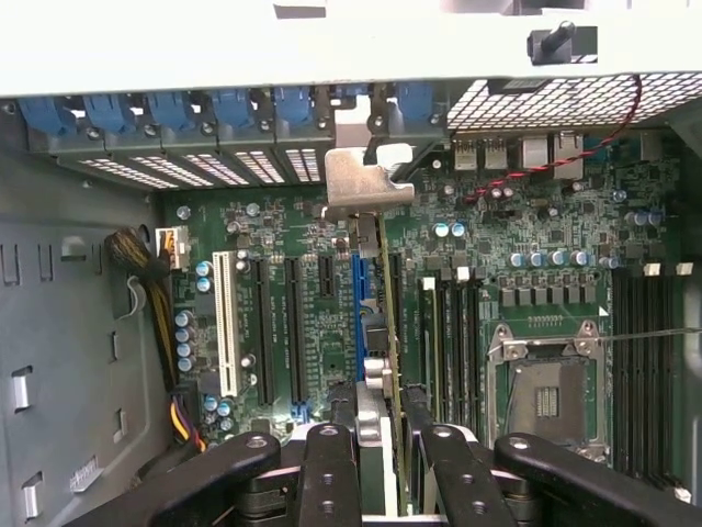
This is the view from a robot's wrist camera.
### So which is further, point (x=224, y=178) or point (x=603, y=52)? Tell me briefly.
The more distant is point (x=224, y=178).

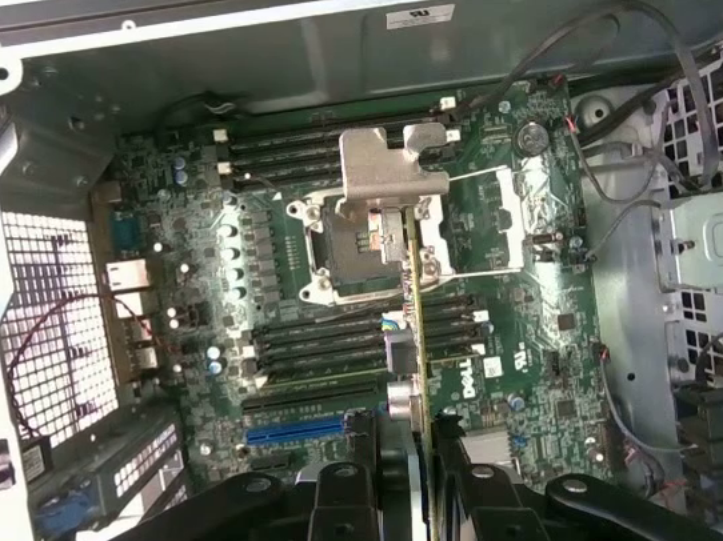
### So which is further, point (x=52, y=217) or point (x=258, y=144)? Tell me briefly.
The more distant is point (x=258, y=144).

